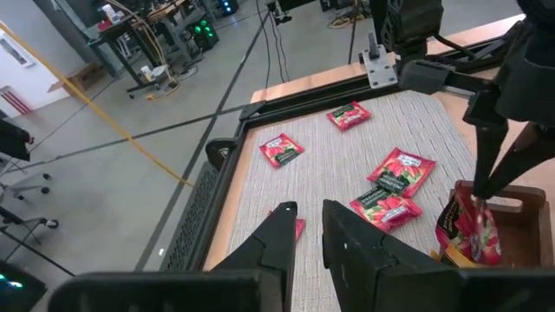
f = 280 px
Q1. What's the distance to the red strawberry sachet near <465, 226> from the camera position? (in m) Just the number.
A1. 0.264

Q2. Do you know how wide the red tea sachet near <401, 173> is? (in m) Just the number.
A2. 0.062

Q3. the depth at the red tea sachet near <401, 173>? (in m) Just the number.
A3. 0.390

